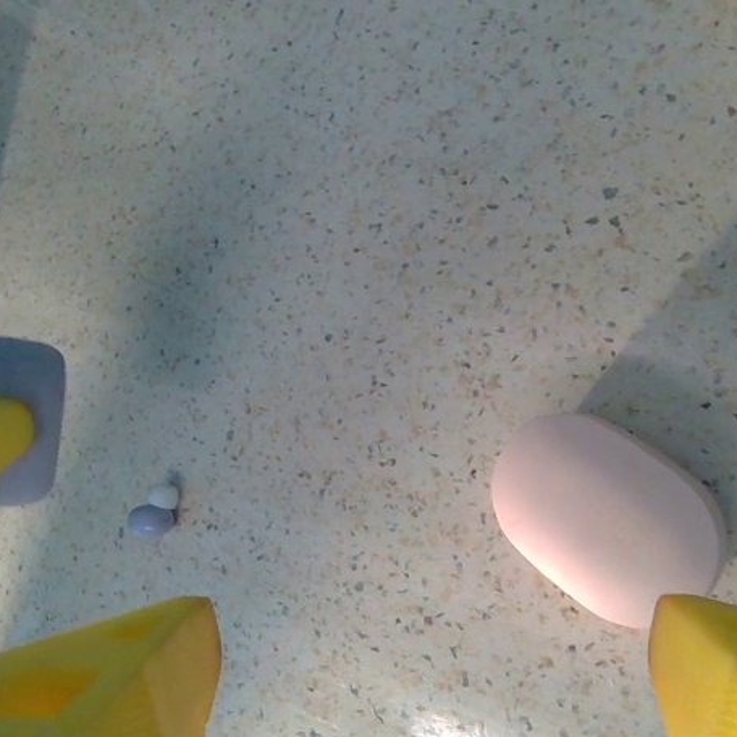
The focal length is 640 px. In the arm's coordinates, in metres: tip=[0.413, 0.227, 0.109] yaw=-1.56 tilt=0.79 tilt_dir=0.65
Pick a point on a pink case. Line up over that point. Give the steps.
Pink case: at (608, 518)
Spot straight below the gripper: (584, 572)
Gap right in the picture ≈ 0.006 m
Gap up in the picture ≈ 0.013 m
Picture right, in the arm's axes = (cos(yaw), sin(yaw)) = (cos(-1.56), sin(-1.56)) = (0.011, -1.000)
Picture up, in the arm's axes = (-sin(yaw), cos(yaw)) = (1.000, 0.011)
Move = gap right * picture right + gap up * picture up = 0.006 * (0.011, -1.000) + 0.013 * (1.000, 0.011) = (0.013, -0.006) m
Goal = tip + move = (0.413, 0.227) + (0.013, -0.006) = (0.426, 0.221) m
Distance to move = sqrt(0.013^2 + (-0.006)^2) = 0.014 m
Lined up before moving (within 0.02 m)? 0.014 < 0.02, so yes
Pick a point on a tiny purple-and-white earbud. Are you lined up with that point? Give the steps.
Tiny purple-and-white earbud: at (152, 514)
Spot straight below the gripper: (584, 572)
Gap right in the picture ≈ -0.189 m
Gap up in the picture ≈ 0.011 m
Picture right, in the arm's axes = (cos(yaw), sin(yaw)) = (cos(-1.56), sin(-1.56)) = (0.011, -1.000)
Picture up, in the arm's axes = (-sin(yaw), cos(yaw)) = (1.000, 0.011)
Move = gap right * picture right + gap up * picture up = -0.189 * (0.011, -1.000) + 0.011 * (1.000, 0.011) = (0.009, 0.189) m
Goal = tip + move = (0.413, 0.227) + (0.009, 0.189) = (0.422, 0.416) m
Distance to move = sqrt(0.009^2 + 0.189^2) = 0.189 m
Lined up (within 0.02 m)? 0.189 >= 0.02, so no
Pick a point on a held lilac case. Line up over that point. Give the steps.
Held lilac case: at (46, 422)
Spot straight below the gripper: (584, 572)
Gap right in the picture ≈ -0.163 m
Gap up in the picture ≈ 0.043 m
Picture right, in the arm's axes = (cos(yaw), sin(yaw)) = (cos(-1.56), sin(-1.56)) = (0.011, -1.000)
Picture up, in the arm's axes = (-sin(yaw), cos(yaw)) = (1.000, 0.011)
Move = gap right * picture right + gap up * picture up = -0.163 * (0.011, -1.000) + 0.043 * (1.000, 0.011) = (0.041, 0.163) m
Goal = tip + move = (0.413, 0.227) + (0.041, 0.163) = (0.454, 0.390) m
Distance to move = sqrt(0.041^2 + 0.163^2) = 0.168 m
Lined up before moving (within 0.02 m)? 0.168 >= 0.02, so no
